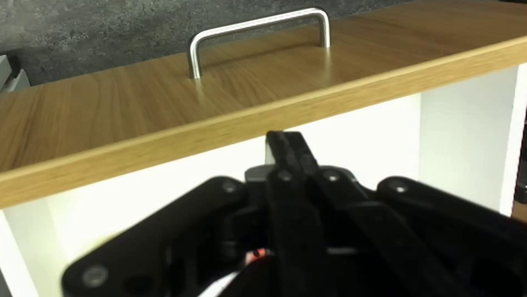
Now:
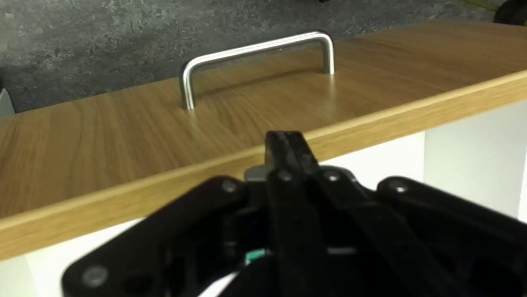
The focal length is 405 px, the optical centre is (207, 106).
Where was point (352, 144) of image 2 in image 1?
[339, 106]
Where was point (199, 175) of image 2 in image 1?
[203, 130]
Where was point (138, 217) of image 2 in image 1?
[151, 166]
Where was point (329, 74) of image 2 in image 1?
[325, 47]
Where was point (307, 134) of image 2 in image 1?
[299, 97]
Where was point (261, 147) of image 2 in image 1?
[257, 108]
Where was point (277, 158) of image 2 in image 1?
on the gripper
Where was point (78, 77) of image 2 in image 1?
[92, 58]
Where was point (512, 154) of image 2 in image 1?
[499, 123]
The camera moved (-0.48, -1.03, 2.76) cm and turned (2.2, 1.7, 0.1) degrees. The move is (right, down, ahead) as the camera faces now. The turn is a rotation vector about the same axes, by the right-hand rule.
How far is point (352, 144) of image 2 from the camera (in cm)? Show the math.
Same point in image 1: (339, 106)
Lens distortion: small
With the camera's turn undone = (339, 106) rotated by (-2.2, -1.7, -0.1) degrees = (326, 121)
Parallax in x = 326 − 352 = -26 px
Pixels from centre = 326 − 207 = 119 px
Depth = (focal length × move right − pixels from centre × move ahead) ÷ parallax = (405 × (-0.48) − 119 × 2.76) ÷ (-26) = (-194.4 − 328.44) ÷ (-26) = -522.84 ÷ (-26) = 20.1 cm
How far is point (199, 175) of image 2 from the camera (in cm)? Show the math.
Same point in image 1: (203, 130)
Lens distortion: small
With the camera's turn undone = (203, 130) rotated by (-2.2, -1.7, -0.1) degrees = (191, 146)
Parallax in y = 146 − 175 = -29 px
Pixels from centre = 146 − 106 = 40 px
Depth = (focal length × move down − pixels from centre × move ahead) ÷ parallax = (405 × (-1.03) − 40 × 2.76) ÷ (-29) = (-417.15 − 110.4) ÷ (-29) = -527.55 ÷ (-29) = 18.2 cm
